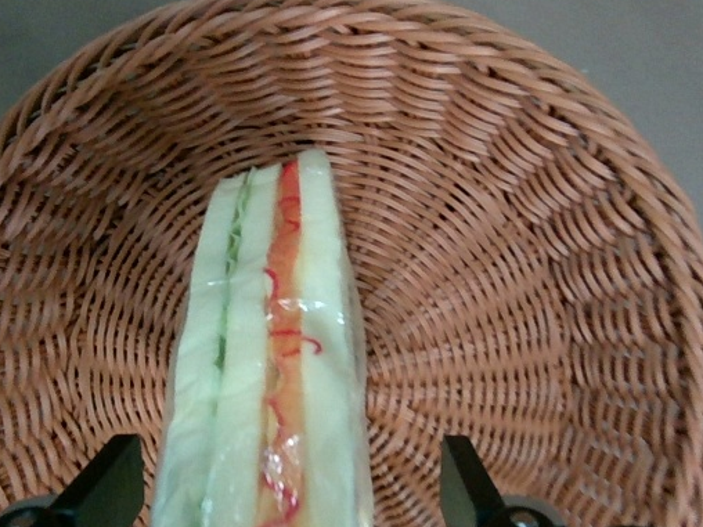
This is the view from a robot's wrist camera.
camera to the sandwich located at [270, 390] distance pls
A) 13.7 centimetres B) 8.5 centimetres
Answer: A
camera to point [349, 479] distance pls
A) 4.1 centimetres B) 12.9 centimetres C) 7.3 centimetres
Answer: B
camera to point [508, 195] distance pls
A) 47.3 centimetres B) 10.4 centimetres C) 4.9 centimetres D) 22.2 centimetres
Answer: D
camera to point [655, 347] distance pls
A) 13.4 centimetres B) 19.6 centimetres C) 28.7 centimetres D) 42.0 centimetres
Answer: B
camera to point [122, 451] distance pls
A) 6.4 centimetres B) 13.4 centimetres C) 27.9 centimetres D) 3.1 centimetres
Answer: B
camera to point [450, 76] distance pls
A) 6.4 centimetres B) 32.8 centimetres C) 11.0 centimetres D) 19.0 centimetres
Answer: D
